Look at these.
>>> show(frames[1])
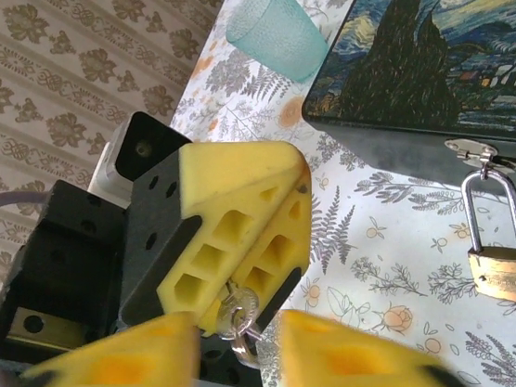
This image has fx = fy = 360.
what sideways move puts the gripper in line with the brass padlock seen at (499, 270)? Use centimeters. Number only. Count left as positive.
-13.8
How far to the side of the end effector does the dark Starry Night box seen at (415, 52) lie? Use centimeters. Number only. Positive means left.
-10.2
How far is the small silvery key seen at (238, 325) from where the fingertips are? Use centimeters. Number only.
2.6
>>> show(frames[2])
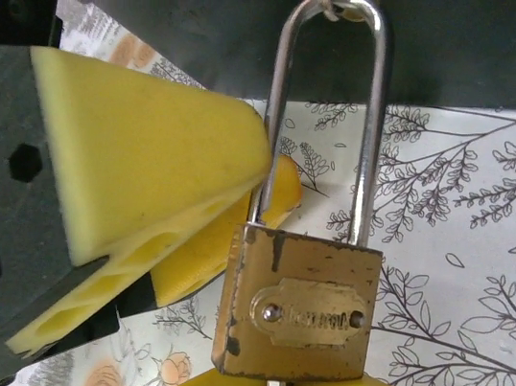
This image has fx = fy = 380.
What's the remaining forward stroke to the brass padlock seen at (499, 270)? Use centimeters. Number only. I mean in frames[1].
8.0
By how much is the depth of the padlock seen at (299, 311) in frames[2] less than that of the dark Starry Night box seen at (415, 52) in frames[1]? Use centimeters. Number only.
13.3
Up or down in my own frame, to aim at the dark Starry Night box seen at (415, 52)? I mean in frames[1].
up
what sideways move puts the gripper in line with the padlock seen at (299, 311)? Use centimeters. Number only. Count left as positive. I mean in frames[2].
-0.3
